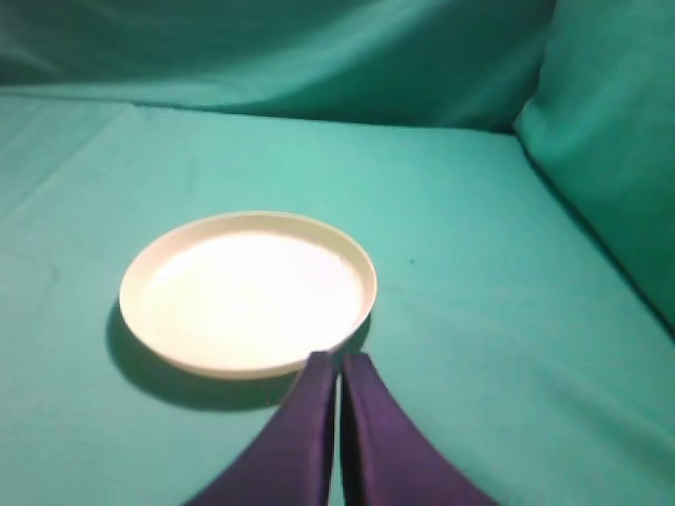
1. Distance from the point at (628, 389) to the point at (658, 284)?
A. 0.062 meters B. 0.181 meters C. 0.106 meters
C.
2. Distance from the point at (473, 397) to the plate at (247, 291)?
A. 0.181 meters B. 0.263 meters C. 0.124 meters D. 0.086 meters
A.
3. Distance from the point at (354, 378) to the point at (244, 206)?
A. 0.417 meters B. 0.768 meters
A.
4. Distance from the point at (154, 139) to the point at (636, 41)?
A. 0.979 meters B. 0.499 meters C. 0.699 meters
B.
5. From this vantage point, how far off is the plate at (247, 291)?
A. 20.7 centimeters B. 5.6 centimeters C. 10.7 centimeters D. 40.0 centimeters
D.
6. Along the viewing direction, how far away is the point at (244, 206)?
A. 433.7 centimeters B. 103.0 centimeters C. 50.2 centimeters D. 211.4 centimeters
C.
